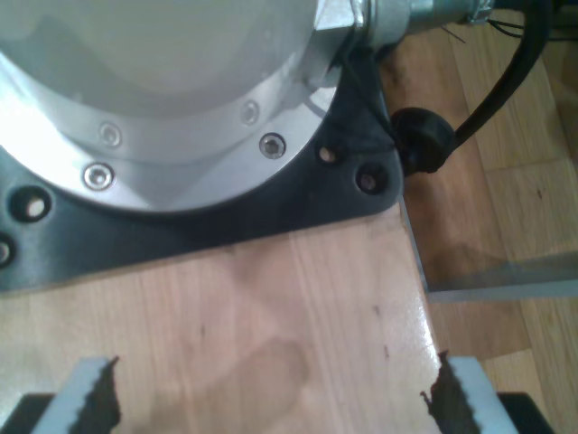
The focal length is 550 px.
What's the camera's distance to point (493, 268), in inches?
44.1 inches
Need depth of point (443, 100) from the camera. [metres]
1.185 metres
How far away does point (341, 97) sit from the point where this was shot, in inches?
7.8 inches
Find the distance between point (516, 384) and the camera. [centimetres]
105.7 centimetres
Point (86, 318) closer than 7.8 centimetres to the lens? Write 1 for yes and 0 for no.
0
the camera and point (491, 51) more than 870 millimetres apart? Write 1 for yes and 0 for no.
1
